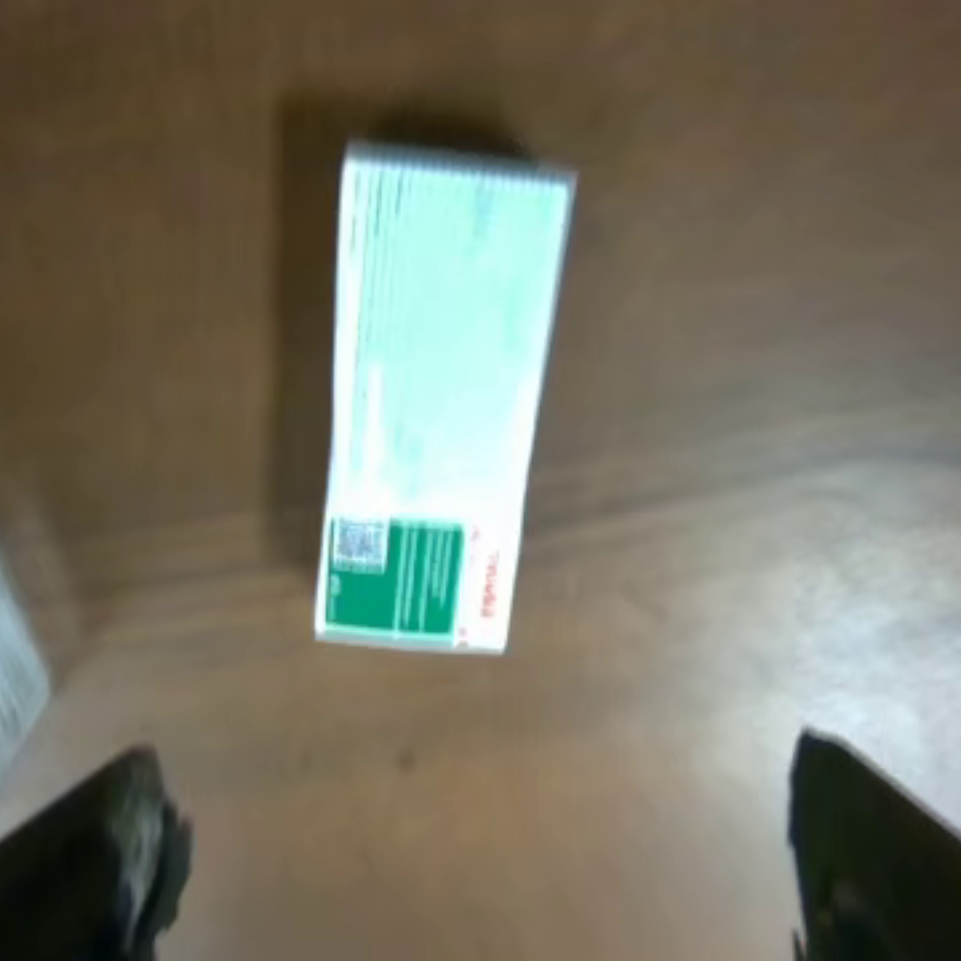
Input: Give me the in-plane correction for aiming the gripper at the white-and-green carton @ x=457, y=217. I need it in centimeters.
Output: right by 0.2 cm and up by 4.3 cm
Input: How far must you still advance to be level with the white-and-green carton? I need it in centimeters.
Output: 13.2 cm
